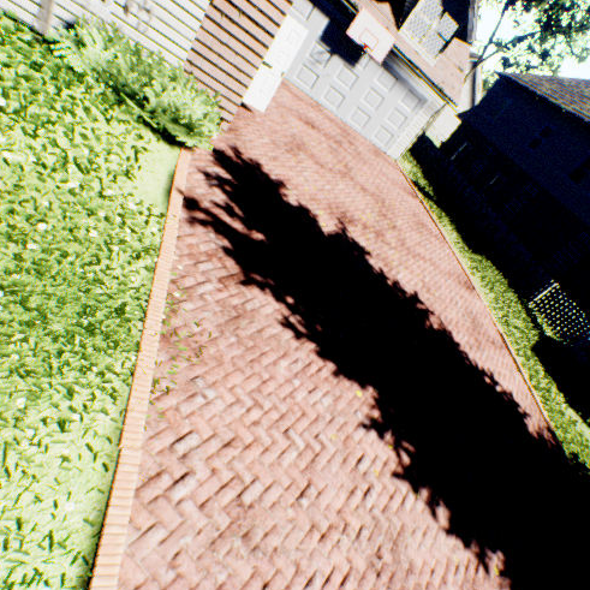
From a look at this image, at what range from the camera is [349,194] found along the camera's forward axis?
11.3 m

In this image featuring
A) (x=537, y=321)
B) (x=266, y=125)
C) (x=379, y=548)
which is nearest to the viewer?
(x=379, y=548)

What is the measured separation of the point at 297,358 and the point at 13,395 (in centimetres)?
330

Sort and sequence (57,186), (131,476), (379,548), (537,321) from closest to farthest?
(131,476) < (379,548) < (57,186) < (537,321)

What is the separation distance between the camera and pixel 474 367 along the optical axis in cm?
892

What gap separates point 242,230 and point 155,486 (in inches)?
172

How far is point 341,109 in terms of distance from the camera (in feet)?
56.4

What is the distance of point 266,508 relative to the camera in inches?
163

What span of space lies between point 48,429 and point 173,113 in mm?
5342

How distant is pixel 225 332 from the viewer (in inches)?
208

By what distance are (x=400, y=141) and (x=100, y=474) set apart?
18500 mm

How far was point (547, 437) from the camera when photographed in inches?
351

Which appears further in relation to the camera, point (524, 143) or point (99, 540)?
point (524, 143)

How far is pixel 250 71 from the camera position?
752 cm

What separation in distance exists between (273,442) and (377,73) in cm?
1655

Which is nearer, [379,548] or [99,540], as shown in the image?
[99,540]

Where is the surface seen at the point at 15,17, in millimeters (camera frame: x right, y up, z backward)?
(-4160, 4153, -6368)

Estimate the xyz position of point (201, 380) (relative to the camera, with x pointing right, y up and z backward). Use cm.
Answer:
(-109, -102, -465)

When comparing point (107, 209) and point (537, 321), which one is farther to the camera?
point (537, 321)

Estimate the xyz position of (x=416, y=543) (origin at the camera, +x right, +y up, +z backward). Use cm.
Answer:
(164, -335, -492)

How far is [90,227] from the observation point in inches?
196

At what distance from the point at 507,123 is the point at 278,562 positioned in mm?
28119

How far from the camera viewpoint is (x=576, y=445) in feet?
31.8
